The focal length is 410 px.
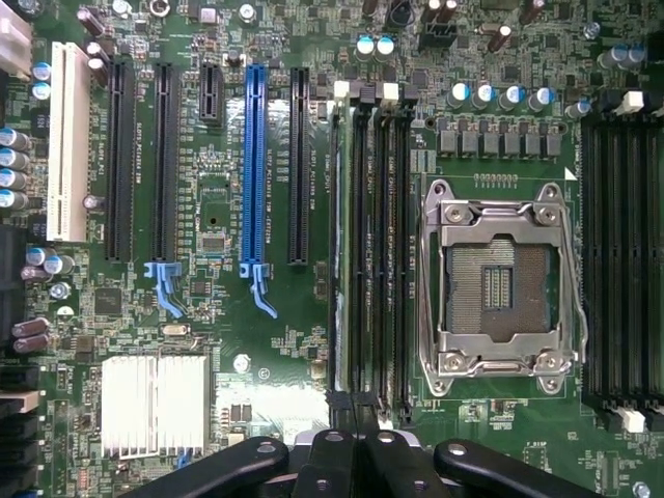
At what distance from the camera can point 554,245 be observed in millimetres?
193

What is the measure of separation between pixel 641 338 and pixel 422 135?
147mm

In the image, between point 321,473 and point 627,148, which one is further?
point 627,148

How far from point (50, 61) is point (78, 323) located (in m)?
0.12

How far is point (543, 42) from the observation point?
20.3 centimetres

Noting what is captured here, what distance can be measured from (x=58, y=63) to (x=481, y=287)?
0.21 metres

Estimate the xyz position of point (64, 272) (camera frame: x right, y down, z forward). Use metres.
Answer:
(-0.121, 0.008, 0.184)

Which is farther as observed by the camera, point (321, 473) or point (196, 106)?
point (196, 106)

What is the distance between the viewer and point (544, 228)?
19.2 cm

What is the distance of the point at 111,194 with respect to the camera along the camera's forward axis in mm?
182

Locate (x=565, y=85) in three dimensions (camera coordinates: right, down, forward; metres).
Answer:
(0.118, -0.084, 0.203)

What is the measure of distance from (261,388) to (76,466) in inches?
3.58

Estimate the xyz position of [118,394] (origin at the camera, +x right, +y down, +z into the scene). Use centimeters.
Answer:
(-9.3, 6.2, 17.8)

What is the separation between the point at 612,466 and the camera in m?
0.20

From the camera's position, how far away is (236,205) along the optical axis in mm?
192

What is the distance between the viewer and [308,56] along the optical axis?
0.20 m

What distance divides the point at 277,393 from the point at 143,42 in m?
0.18

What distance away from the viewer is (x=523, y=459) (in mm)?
197

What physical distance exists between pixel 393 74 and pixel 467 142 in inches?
1.92

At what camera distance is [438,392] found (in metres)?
0.19

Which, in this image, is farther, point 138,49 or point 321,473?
point 138,49
